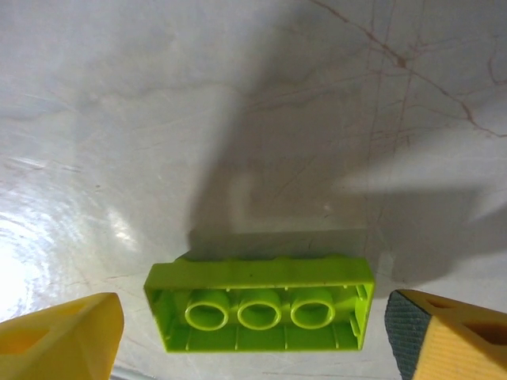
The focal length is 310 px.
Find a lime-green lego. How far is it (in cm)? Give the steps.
Position in the image: (280, 304)
Edges: (150, 305), (371, 303)
Size in the image = sqrt((371 - 150)^2 + (305 - 303)^2) = 221 px
Actual size ≈ 6.3 cm
Depth = focal length * actual size / size in the image = 310 * 6.3 / 221 = 8.8 cm
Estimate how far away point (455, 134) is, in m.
0.076
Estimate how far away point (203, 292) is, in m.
0.091
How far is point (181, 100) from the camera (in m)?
0.074
